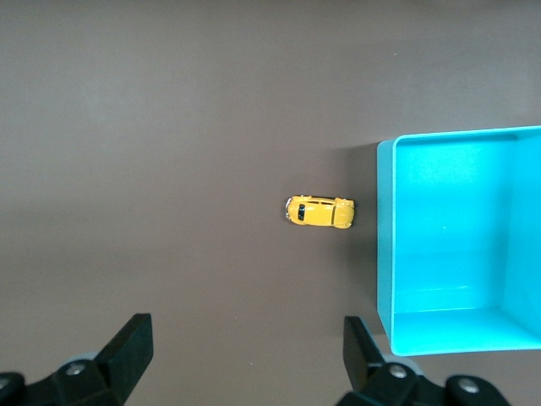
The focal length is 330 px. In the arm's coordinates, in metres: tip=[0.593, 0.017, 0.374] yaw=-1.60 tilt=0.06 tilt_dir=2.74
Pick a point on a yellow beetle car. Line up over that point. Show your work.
Yellow beetle car: pixel (305, 211)
Where the gripper would land: (268, 200)
Error right in the picture: about 0.056 m
Error up in the picture: about -0.012 m
Picture right, in the arm's axes = (cos(yaw), sin(yaw)) = (cos(-1.60), sin(-1.60)) = (-0.029, -1.000)
Picture up, in the arm's axes = (-sin(yaw), cos(yaw)) = (1.000, -0.029)
Move = error right * picture right + error up * picture up = 0.056 * (-0.029, -1.000) + (-0.012) * (1.000, -0.029) = (-0.014, -0.056) m
Goal = tip + move = (0.593, 0.017) + (-0.014, -0.056) = (0.579, -0.039) m
Length of the move = sqrt((-0.014)^2 + (-0.056)^2) = 0.058 m
Lined up already (within 0.02 m)? 0.058 >= 0.02, so no
